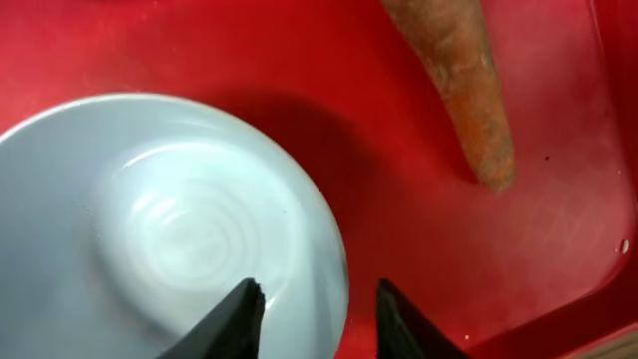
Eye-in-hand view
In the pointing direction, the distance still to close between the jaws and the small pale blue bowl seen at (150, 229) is 3.4 cm.
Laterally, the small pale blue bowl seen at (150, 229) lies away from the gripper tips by 6.6 cm to the left.
